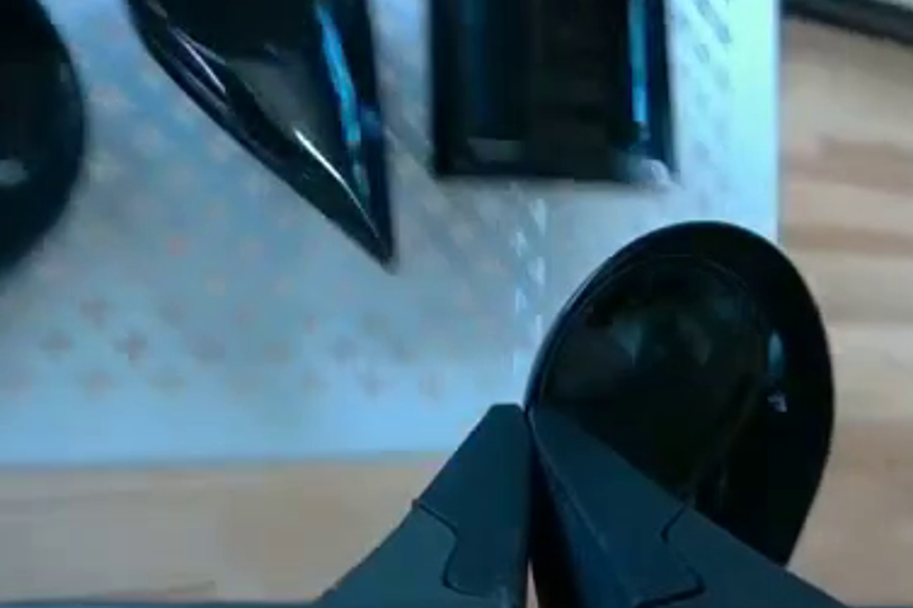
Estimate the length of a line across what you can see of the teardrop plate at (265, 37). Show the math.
True size ≈ 4.6 cm
Edges: (175, 80), (371, 48)
Apparent size = √((371 - 175)² + (80 - 48)²) = 199 px
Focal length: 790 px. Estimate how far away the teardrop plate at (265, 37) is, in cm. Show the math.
Distance = focal length × true size / apparent size = 790 × 4.6 / 199 = 18.3 cm
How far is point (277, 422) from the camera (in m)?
0.189
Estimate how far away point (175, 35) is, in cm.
17.4
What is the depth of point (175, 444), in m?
0.180
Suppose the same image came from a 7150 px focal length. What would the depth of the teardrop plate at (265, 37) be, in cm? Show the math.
Distance = focal length × true size / apparent size = 7150 × 4.6 / 199 = 165.3 cm
